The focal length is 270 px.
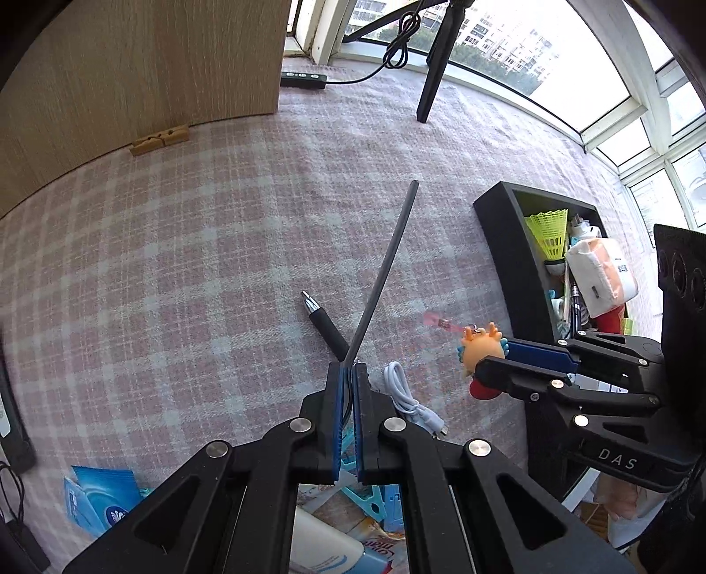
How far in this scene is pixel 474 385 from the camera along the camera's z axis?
5.65 inches

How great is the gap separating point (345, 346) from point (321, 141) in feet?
0.610

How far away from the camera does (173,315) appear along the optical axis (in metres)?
0.160

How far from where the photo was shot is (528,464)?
0.215 m

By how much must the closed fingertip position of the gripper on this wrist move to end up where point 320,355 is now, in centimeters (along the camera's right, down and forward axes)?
(-2.0, 0.3, 5.2)

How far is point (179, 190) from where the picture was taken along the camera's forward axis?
0.177m

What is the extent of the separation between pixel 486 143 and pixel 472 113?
7.1 centimetres

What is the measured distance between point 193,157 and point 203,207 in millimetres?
57

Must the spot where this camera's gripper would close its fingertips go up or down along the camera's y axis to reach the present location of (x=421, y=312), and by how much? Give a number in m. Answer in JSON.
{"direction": "up", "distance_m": 0.024}

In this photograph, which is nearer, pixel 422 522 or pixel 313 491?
pixel 422 522

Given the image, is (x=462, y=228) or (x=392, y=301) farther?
(x=462, y=228)

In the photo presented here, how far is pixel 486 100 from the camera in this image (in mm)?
356

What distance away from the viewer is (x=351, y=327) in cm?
19.3

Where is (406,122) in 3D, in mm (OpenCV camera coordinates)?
(66, -206, 265)

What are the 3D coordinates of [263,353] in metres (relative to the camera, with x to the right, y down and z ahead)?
(-0.057, 0.036, 0.173)

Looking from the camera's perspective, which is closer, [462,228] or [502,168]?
[462,228]

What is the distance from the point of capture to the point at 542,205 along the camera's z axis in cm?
25.9

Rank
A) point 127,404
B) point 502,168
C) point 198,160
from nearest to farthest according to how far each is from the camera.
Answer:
1. point 127,404
2. point 198,160
3. point 502,168

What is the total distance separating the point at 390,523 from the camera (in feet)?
0.521

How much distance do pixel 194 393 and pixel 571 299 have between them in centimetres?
37.0

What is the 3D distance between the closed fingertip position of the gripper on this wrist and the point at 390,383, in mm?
64

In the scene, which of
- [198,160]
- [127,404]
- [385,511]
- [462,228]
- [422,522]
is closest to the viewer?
[422,522]

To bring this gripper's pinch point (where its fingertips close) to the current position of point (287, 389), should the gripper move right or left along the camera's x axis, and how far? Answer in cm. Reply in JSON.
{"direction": "left", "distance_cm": 4.1}

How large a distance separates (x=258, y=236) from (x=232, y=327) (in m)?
0.069

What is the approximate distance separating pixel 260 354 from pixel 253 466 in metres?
0.114

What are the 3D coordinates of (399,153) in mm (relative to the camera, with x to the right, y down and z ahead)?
(51, -149, 247)

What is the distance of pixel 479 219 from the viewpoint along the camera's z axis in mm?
256
